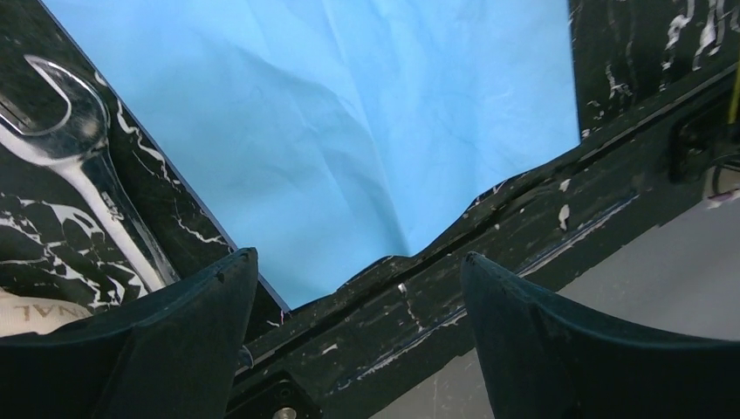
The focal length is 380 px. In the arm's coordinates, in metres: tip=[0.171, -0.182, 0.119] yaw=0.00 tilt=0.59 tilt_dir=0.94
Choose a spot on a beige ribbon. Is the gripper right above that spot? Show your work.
Beige ribbon: at (29, 314)
Where the gripper would land: (300, 183)
Offset right in the picture ≈ -0.146 m
Offset up in the picture ≈ -0.046 m
Picture right, in the arm's axes = (cos(yaw), sin(yaw)) = (cos(0.00), sin(0.00)) = (1.000, 0.000)
Picture up, in the arm's axes = (-sin(yaw), cos(yaw)) = (0.000, 1.000)
Move = offset right × picture right + offset up × picture up = -0.146 × (1.000, 0.000) + (-0.046) × (0.000, 1.000) = (-0.146, -0.046) m
New position = tip + move = (0.171, -0.182) + (-0.146, -0.046) = (0.025, -0.228) m
Length of the move = √((-0.146)² + (-0.046)²) = 0.153 m
Lined up (within 0.02 m)? 0.153 ≥ 0.02, so no
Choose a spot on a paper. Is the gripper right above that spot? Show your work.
Paper: at (340, 113)
Where the gripper would land: (300, 183)
Offset right in the picture ≈ 0.023 m
Offset up in the picture ≈ 0.042 m
Picture right, in the arm's axes = (cos(yaw), sin(yaw)) = (cos(0.00), sin(0.00)) = (1.000, 0.000)
Picture up, in the arm's axes = (-sin(yaw), cos(yaw)) = (0.000, 1.000)
Move = offset right × picture right + offset up × picture up = 0.023 × (1.000, 0.000) + 0.042 × (0.000, 1.000) = (0.023, 0.042) m
New position = tip + move = (0.171, -0.182) + (0.023, 0.042) = (0.194, -0.140) m
Length of the move = √(0.023² + 0.042²) = 0.048 m
Lined up (within 0.02 m)? 0.048 ≥ 0.02, so no
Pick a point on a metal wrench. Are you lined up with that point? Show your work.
Metal wrench: at (65, 148)
Where the gripper would land: (300, 183)
Offset right in the picture ≈ -0.114 m
Offset up in the picture ≈ 0.032 m
Picture right, in the arm's axes = (cos(yaw), sin(yaw)) = (cos(0.00), sin(0.00)) = (1.000, 0.000)
Picture up, in the arm's axes = (-sin(yaw), cos(yaw)) = (0.000, 1.000)
Move = offset right × picture right + offset up × picture up = -0.114 × (1.000, 0.000) + 0.032 × (0.000, 1.000) = (-0.114, 0.032) m
New position = tip + move = (0.171, -0.182) + (-0.114, 0.032) = (0.057, -0.150) m
Length of the move = √((-0.114)² + 0.032²) = 0.118 m
Lined up (within 0.02 m)? 0.118 ≥ 0.02, so no
